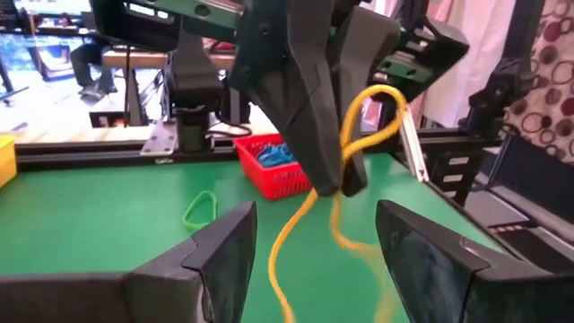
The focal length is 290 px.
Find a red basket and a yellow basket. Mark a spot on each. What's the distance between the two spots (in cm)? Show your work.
Red basket: pixel (280, 180), depth ≈ 38.1 cm
Yellow basket: pixel (6, 140), depth ≈ 40.0 cm
Gap in the image plane ≈ 38.5 cm
Depth gap = 40.0 - 38.1 = 1.9 cm
Distance = √(gap in the image plane² + depth gap²) = √(38.5² + 1.9²) = 38.5 cm
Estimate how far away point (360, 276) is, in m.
0.290
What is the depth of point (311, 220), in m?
0.368
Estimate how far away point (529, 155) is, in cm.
188.5
